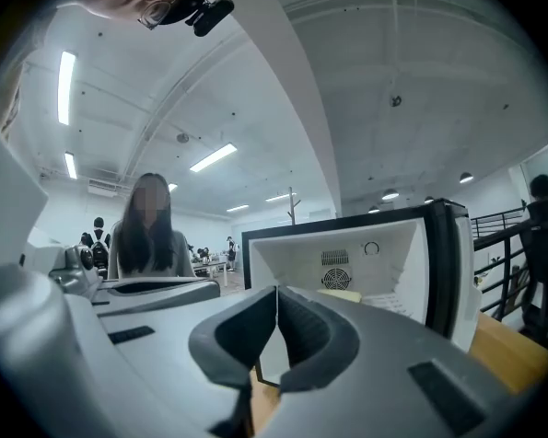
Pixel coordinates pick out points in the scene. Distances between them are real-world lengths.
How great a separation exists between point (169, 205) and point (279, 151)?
3.434 m

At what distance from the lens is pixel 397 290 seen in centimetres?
27.4

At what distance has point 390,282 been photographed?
1.040ft

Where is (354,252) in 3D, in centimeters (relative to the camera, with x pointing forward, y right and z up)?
(39.8, 25.4, -10.7)

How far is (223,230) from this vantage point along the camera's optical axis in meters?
5.905

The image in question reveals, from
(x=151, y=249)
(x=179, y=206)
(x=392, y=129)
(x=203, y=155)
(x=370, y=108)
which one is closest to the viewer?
(x=151, y=249)

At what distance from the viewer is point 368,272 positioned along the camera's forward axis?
1.197ft

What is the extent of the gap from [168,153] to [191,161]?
657mm

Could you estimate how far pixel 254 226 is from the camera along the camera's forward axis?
18.875 ft

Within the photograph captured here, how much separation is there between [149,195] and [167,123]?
2.717 meters

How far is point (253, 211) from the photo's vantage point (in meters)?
5.929

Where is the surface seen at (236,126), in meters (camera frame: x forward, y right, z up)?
(2.507, -0.781, 1.902)

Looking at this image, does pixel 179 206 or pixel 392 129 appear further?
pixel 179 206

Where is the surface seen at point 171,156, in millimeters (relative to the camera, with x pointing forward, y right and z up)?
(2959, -2640, 1605)

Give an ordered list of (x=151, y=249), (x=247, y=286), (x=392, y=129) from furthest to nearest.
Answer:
(x=392, y=129) → (x=151, y=249) → (x=247, y=286)

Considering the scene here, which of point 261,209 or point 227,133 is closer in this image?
point 227,133

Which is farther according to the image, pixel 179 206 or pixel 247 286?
pixel 179 206

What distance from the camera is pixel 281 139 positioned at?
3.043m

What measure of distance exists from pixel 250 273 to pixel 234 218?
19.662ft

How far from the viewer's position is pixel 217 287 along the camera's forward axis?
114 mm

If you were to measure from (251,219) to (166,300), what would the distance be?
593.5cm

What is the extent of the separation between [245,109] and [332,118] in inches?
64.93

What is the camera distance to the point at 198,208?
553.2cm
